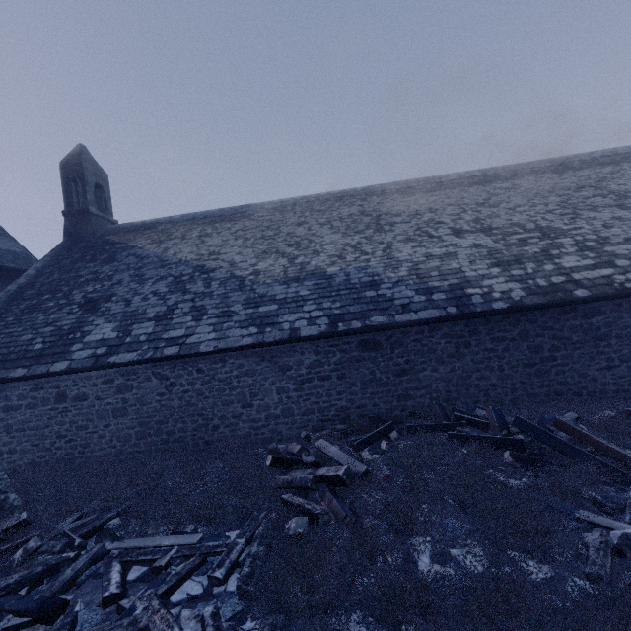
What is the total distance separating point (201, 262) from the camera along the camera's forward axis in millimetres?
11430

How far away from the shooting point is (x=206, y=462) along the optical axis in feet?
24.3

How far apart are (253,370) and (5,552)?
5161 mm

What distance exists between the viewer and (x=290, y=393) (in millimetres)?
8234

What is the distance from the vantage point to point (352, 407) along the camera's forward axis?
8164 millimetres

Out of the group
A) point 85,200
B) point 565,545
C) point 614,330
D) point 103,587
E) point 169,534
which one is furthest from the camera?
point 85,200

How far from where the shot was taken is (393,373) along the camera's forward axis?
813 centimetres

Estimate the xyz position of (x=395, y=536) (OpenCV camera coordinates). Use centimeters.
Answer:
(112, 308, 439)

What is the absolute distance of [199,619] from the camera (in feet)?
11.4

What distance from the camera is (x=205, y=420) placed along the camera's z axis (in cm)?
832

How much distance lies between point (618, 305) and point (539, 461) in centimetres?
536

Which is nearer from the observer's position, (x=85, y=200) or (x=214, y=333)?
(x=214, y=333)

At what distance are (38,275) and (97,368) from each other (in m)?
7.09

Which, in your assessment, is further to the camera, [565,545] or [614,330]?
[614,330]

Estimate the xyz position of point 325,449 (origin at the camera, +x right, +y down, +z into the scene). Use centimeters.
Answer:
(22, 279, 659)

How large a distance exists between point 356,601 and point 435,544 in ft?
5.01

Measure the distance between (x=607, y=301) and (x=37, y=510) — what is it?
13517 mm

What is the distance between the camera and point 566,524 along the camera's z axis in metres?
4.14

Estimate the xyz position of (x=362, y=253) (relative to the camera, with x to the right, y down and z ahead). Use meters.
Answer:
(1.56, -2.05, 10.48)

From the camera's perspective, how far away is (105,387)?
8.45 metres

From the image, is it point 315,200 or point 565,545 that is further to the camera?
point 315,200

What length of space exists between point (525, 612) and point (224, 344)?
7105 mm

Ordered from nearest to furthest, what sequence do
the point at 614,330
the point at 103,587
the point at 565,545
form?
the point at 565,545 < the point at 103,587 < the point at 614,330
